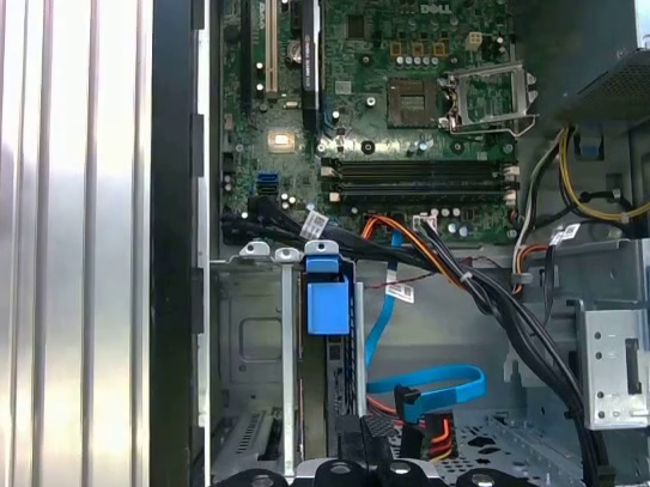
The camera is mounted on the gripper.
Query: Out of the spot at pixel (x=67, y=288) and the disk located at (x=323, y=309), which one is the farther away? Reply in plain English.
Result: Of the spot at pixel (x=67, y=288) and the disk located at (x=323, y=309), the more distant from the viewpoint is the spot at pixel (x=67, y=288).
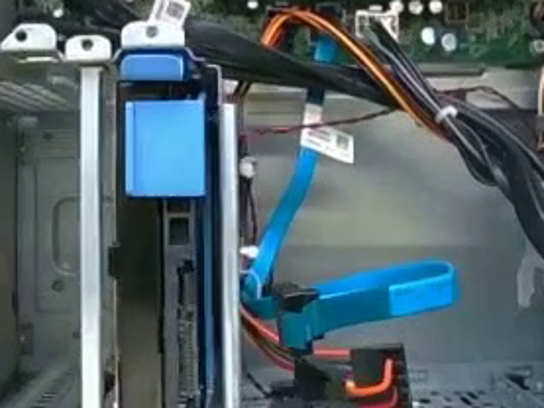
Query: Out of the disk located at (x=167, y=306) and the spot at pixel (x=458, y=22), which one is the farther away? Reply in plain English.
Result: Of the disk located at (x=167, y=306) and the spot at pixel (x=458, y=22), the more distant from the viewpoint is the spot at pixel (x=458, y=22).
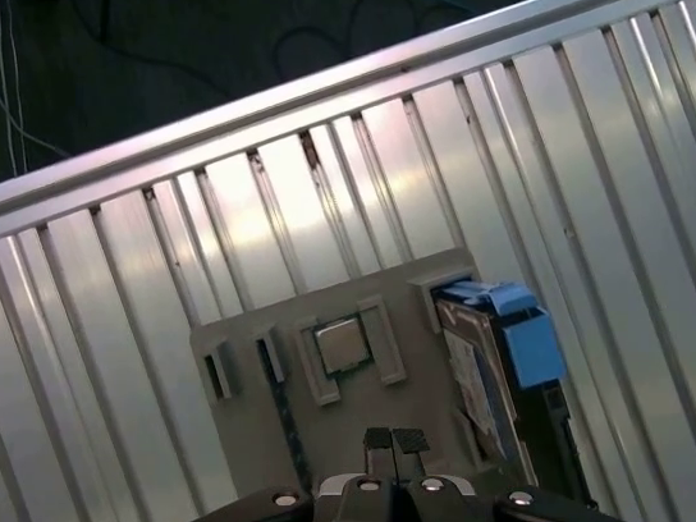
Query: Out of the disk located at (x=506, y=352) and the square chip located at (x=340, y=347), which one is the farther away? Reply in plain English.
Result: Of the disk located at (x=506, y=352) and the square chip located at (x=340, y=347), the more distant from the viewpoint is the square chip.
